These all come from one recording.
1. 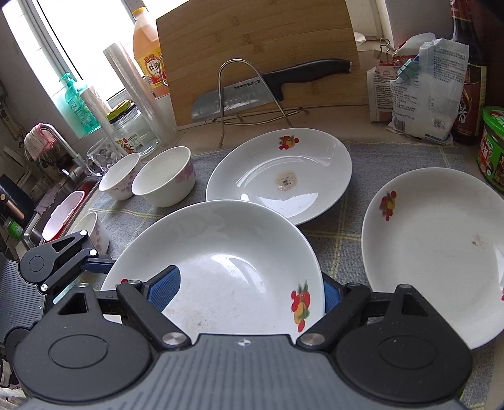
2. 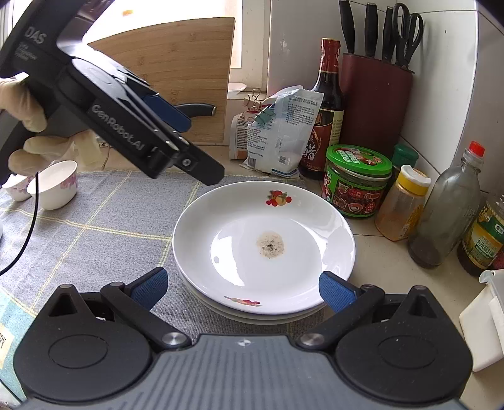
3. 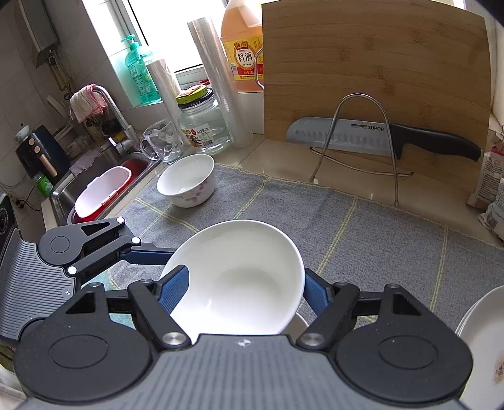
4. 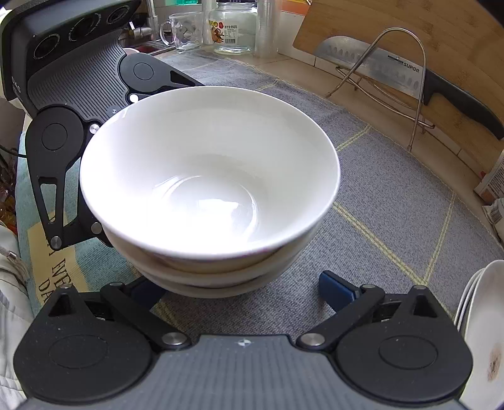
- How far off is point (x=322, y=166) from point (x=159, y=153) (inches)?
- 3.2 inches
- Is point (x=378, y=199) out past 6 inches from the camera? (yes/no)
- yes
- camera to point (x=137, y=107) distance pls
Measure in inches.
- 4.2 inches
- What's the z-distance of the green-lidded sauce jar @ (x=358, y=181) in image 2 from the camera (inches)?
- 11.1 inches
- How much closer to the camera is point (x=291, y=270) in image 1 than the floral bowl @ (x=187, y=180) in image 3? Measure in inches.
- 12.3 inches
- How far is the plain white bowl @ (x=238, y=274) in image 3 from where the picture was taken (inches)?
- 6.6 inches
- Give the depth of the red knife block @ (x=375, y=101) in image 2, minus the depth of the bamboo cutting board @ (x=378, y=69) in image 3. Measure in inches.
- 2.9 inches
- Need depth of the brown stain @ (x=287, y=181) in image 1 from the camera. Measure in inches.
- 11.5 inches
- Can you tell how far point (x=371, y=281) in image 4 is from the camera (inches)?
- 5.9 inches
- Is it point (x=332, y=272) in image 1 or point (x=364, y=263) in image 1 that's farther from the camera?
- point (x=332, y=272) in image 1
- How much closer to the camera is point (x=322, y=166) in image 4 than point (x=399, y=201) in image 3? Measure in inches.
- 7.7 inches
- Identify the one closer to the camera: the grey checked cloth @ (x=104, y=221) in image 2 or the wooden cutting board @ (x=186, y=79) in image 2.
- the grey checked cloth
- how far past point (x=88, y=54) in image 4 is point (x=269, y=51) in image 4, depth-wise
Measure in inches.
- 11.3 inches
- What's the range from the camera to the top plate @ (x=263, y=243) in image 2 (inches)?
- 10.4 inches
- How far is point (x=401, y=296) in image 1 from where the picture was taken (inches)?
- 2.8 inches
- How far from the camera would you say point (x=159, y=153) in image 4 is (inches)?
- 4.5 inches
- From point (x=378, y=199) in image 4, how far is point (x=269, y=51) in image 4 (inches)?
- 15.2 inches
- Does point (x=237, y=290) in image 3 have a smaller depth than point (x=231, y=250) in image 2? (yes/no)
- yes
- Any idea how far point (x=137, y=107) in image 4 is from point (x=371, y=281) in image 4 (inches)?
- 7.5 inches
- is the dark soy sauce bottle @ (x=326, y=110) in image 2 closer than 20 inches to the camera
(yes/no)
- yes
